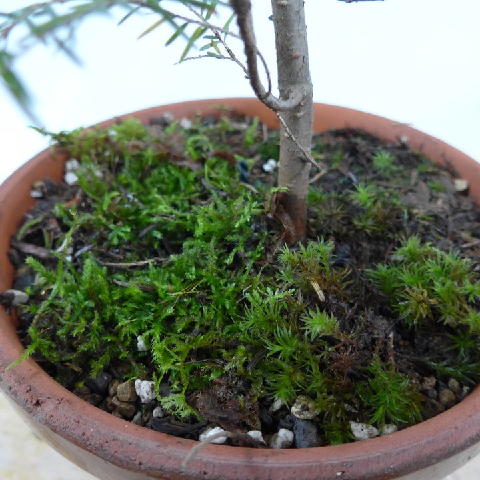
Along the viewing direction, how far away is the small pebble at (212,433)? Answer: Approx. 18.7 cm.
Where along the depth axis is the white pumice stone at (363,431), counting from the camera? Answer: Approx. 18.8 cm.
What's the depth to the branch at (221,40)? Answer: Approx. 17.9 cm.
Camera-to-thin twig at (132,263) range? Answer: Approx. 22.4 cm.
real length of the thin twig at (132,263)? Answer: Approx. 2.1 cm.
